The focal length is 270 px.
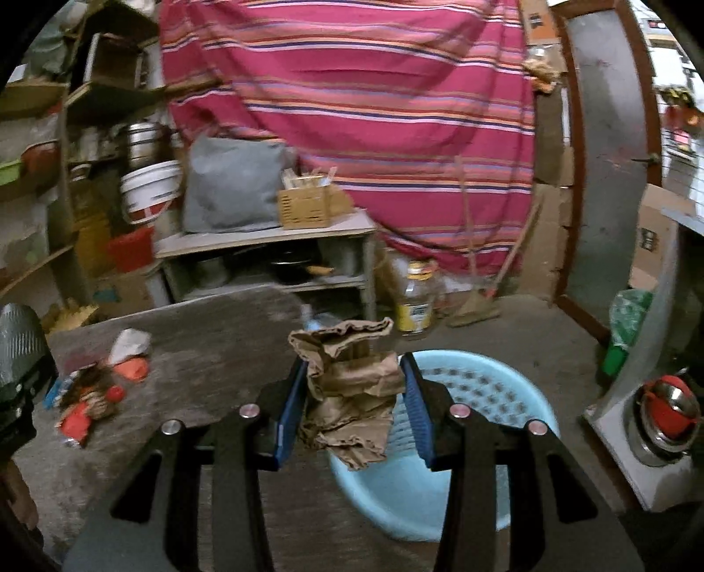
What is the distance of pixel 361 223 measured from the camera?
0.867m

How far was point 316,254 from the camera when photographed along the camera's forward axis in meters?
0.982

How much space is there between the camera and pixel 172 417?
261 mm

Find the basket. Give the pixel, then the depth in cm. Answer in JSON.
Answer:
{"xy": [484, 387], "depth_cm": 33.1}

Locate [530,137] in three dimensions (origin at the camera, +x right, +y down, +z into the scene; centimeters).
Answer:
(98.0, -83.4, 108.1)

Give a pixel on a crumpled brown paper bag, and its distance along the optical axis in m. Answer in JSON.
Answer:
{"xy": [352, 387], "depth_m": 0.102}

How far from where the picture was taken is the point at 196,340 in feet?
1.360

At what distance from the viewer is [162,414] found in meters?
0.264

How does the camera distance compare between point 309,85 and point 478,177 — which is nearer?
point 309,85

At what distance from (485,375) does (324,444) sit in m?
0.306

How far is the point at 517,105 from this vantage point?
39.04 inches

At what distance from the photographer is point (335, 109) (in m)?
0.972

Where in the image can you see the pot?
[655, 449]

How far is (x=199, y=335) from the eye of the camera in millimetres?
424

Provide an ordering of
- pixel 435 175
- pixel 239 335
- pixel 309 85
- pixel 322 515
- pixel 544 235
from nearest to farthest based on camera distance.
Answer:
pixel 322 515
pixel 239 335
pixel 309 85
pixel 435 175
pixel 544 235

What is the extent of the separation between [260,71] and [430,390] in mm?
1301

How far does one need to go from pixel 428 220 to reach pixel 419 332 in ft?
1.767

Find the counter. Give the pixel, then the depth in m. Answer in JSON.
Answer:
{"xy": [211, 365], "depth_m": 0.355}

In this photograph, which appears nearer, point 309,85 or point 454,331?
point 309,85

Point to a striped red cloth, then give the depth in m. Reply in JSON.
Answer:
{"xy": [374, 110], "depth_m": 1.000}

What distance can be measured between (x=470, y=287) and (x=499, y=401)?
1176 mm

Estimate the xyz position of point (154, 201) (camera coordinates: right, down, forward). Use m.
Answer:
(-0.821, -0.363, 0.854)
